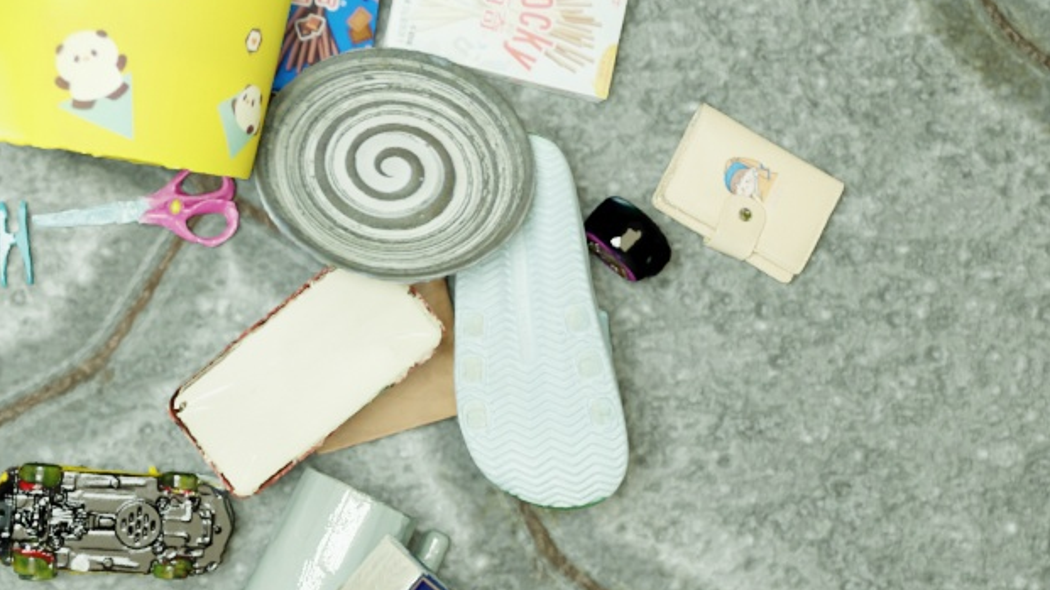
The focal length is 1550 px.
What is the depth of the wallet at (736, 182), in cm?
107.0
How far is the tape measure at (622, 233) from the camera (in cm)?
103.6
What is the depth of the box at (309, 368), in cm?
97.3
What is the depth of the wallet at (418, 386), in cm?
102.4
